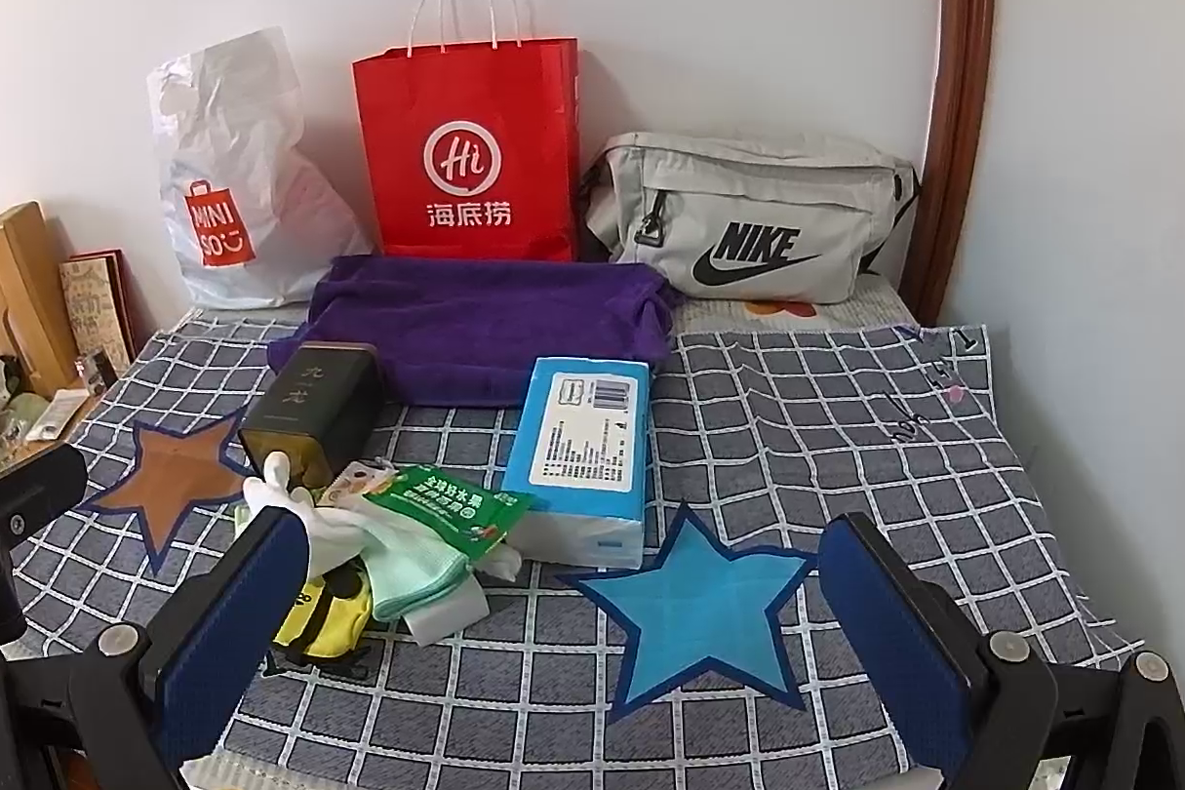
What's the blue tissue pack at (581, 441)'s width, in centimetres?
9.0
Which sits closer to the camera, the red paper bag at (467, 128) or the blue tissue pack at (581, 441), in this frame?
blue tissue pack
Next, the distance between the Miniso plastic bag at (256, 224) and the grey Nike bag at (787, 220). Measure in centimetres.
57.5
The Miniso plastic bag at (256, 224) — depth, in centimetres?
58.3
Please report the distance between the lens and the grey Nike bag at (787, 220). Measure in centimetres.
61.4
